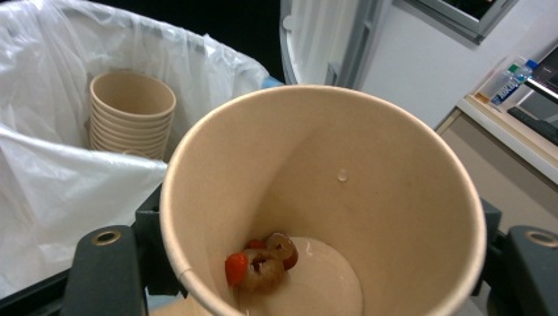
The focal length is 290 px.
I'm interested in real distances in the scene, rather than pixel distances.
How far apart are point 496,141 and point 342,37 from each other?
1324 millimetres

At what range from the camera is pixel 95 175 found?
14.2 centimetres

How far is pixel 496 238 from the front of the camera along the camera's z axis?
2.78 inches

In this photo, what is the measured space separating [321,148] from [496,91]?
1510 mm

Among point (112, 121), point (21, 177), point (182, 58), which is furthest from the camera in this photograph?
point (182, 58)

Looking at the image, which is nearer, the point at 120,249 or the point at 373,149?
the point at 120,249

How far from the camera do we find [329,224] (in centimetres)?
14.4

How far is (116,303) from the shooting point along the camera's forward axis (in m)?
0.048

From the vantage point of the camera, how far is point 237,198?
0.366ft

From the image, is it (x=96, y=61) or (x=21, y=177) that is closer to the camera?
(x=21, y=177)

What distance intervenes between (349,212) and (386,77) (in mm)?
1549

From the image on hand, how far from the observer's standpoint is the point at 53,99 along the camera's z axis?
24.4 cm

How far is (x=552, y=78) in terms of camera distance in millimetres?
1329

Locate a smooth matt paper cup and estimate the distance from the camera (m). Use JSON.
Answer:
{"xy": [367, 171], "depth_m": 0.108}

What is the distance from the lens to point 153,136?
10.69 inches

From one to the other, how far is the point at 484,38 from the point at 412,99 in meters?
0.369

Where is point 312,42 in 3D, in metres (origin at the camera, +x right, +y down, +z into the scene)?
(0.026, -0.088, 0.217)

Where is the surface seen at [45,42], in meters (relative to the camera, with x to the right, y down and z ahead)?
(-0.178, -0.088, 0.217)
